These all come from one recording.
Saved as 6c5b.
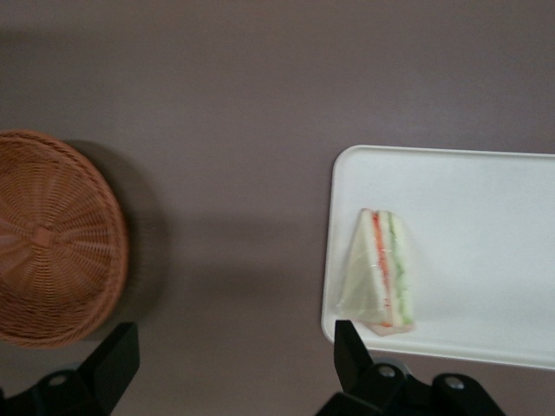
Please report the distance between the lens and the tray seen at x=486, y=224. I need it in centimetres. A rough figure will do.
41cm
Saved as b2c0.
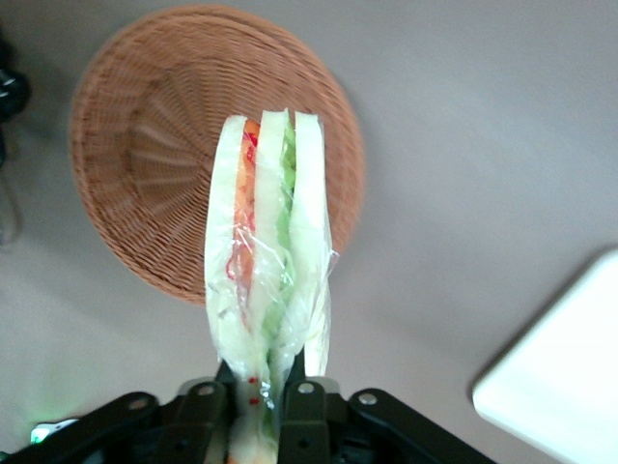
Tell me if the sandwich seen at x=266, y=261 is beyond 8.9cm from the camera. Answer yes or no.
Yes
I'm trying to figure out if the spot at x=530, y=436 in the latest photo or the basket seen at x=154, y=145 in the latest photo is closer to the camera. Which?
The basket seen at x=154, y=145 in the latest photo
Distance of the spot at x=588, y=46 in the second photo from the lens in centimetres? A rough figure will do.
34cm
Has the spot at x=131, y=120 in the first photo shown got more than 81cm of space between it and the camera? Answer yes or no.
No
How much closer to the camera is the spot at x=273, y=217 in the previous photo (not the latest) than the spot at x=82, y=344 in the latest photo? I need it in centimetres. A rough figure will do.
8cm
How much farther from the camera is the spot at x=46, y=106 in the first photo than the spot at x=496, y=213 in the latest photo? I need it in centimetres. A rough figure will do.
7cm
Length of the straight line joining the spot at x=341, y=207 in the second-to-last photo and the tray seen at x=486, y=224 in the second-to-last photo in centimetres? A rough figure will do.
18cm
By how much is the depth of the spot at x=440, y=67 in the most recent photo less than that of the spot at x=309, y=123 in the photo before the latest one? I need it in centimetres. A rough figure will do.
7cm
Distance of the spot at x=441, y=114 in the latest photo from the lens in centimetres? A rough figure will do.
37cm
